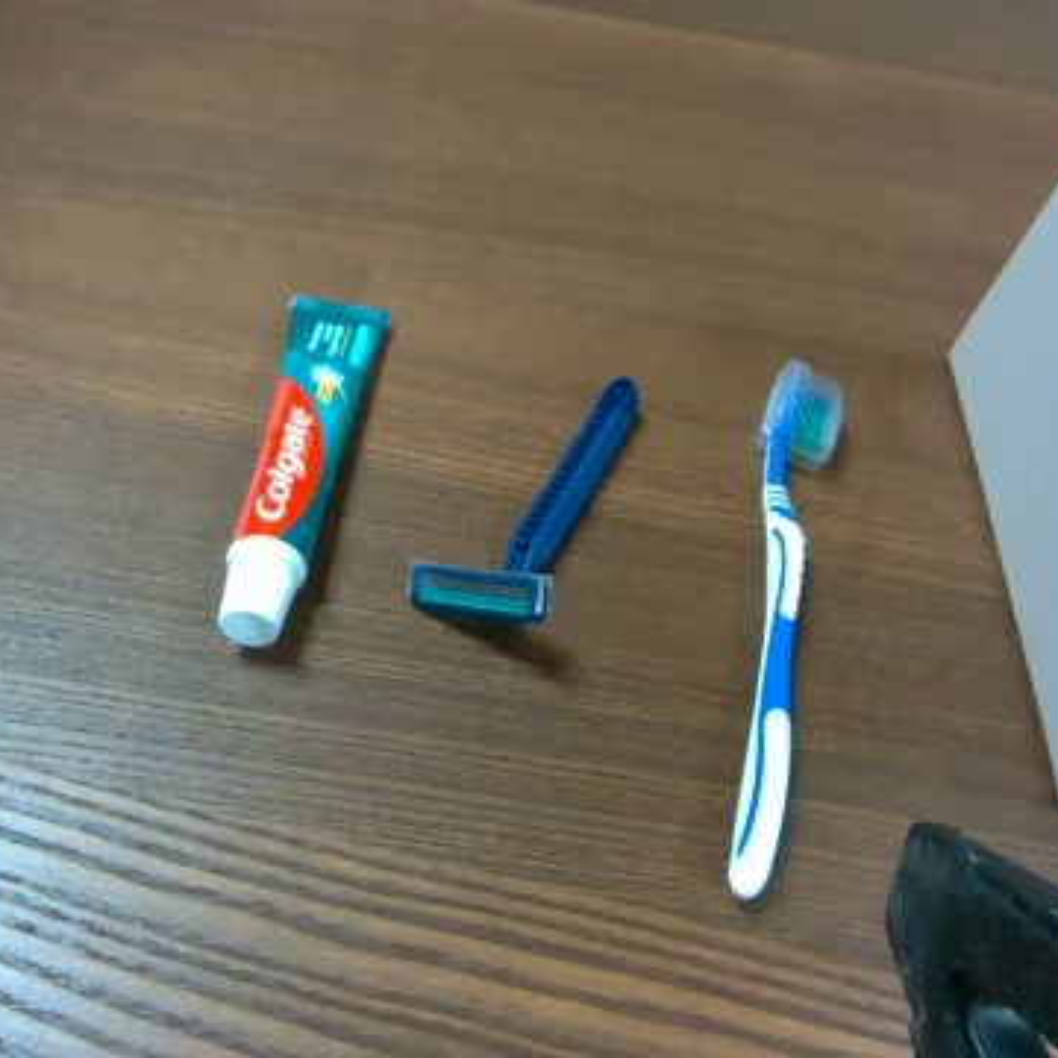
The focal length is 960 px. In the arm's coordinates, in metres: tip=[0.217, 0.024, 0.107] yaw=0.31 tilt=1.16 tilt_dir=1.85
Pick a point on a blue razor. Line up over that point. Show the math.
Blue razor: at (506, 598)
Where the gripper would land: below the image
Offset right in the image ≈ 0.027 m
Offset up in the image ≈ 0.116 m
Image right, in the arm's axes = (cos(yaw), sin(yaw)) = (cos(0.31), sin(0.31)) = (0.952, 0.305)
Image up, in the arm's axes = (-sin(yaw), cos(yaw)) = (-0.305, 0.952)
Move = offset right * image right + offset up * image up = 0.027 * (0.952, 0.305) + 0.116 * (-0.305, 0.952) = (-0.010, 0.119) m
Target = tip + move = (0.217, 0.024) + (-0.010, 0.119) = (0.207, 0.143) m
Length of the move = sqrt((-0.010)^2 + 0.119^2) = 0.119 m
Lined up before moving (within 0.02 m)? 0.119 >= 0.02, so no
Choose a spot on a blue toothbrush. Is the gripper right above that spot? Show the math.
Blue toothbrush: at (800, 430)
Where the gripper would land: below the image
Offset right in the image ≈ 0.127 m
Offset up in the image ≈ 0.193 m
Image right, in the arm's axes = (cos(yaw), sin(yaw)) = (cos(0.31), sin(0.31)) = (0.952, 0.305)
Image up, in the arm's axes = (-sin(yaw), cos(yaw)) = (-0.305, 0.952)
Move = offset right * image right + offset up * image up = 0.127 * (0.952, 0.305) + 0.193 * (-0.305, 0.952) = (0.062, 0.222) m
Target = tip + move = (0.217, 0.024) + (0.062, 0.222) = (0.279, 0.246) m
Length of the move = sqrt(0.062^2 + 0.222^2) = 0.230 m
Lined up (within 0.02 m)? 0.230 >= 0.02, so no
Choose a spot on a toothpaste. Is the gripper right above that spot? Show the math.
Toothpaste: at (336, 333)
Where the gripper would land: below the image
Offset right in the image ≈ -0.027 m
Offset up in the image ≈ 0.223 m
Image right, in the arm's axes = (cos(yaw), sin(yaw)) = (cos(0.31), sin(0.31)) = (0.952, 0.305)
Image up, in the arm's axes = (-sin(yaw), cos(yaw)) = (-0.305, 0.952)
Move = offset right * image right + offset up * image up = -0.027 * (0.952, 0.305) + 0.223 * (-0.305, 0.952) = (-0.094, 0.204) m
Target = tip + move = (0.217, 0.024) + (-0.094, 0.204) = (0.123, 0.228) m
Length of the move = sqrt((-0.094)^2 + 0.204^2) = 0.225 m
Lined up (within 0.02 m)? 0.225 >= 0.02, so no
